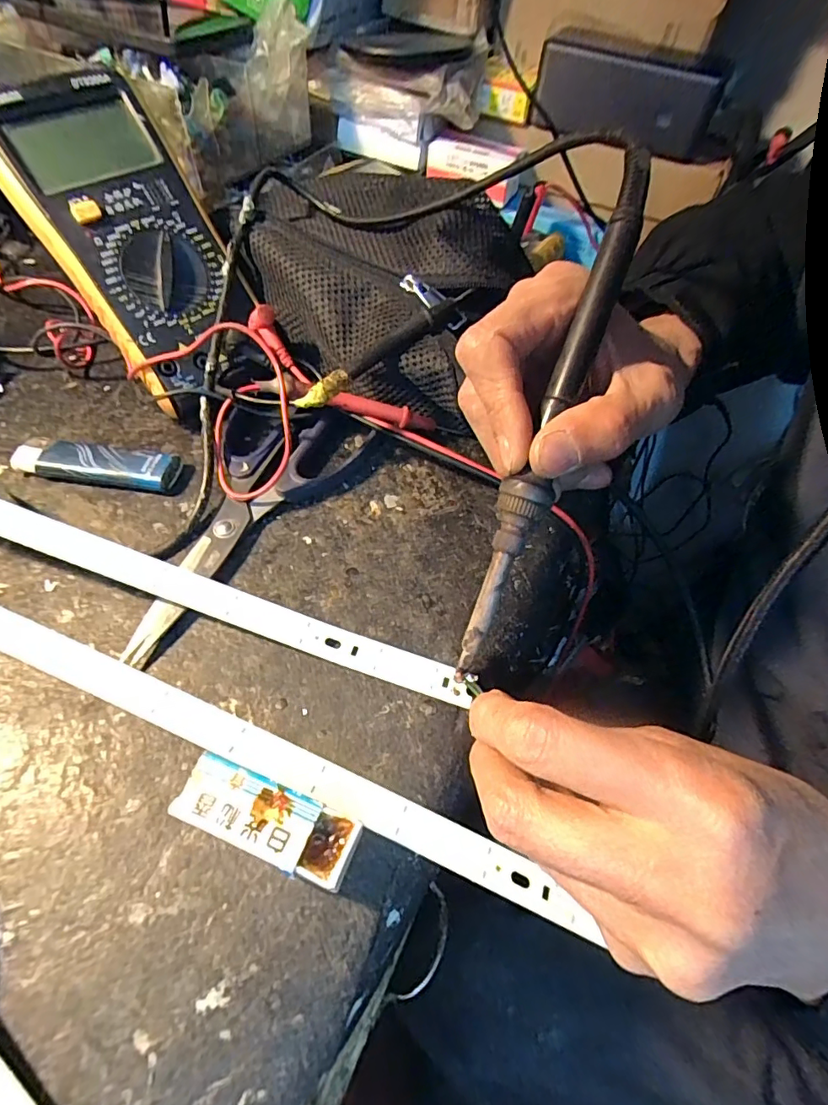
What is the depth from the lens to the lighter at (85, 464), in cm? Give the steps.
Edges: (11, 454), (180, 477)
Physical span across the view ≈ 9.0 cm
Span in the image = √((180 − 11)² + (477 − 454)²) = 171 px
Focal length ≈ 510 px
Depth = focal length × physical span / span in the image = 510 × 9.0 / 171 = 26.8 cm
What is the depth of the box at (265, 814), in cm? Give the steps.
Edges: (187, 780), (350, 862)
Physical span across the view ≈ 6.3 cm
Span in the image = √((350 − 187)² + (862 − 780)²) = 182 px
Depth = focal length × physical span / span in the image = 510 × 6.3 / 182 = 17.7 cm
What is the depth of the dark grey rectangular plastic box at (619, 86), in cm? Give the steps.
Edges: (537, 73), (715, 112)
Physical span across the view ≈ 13.1 cm
Span in the image = √((715 − 537)² + (112 − 73)²) = 182 px
Depth = focal length × physical span / span in the image = 510 × 13.1 / 182 = 36.7 cm
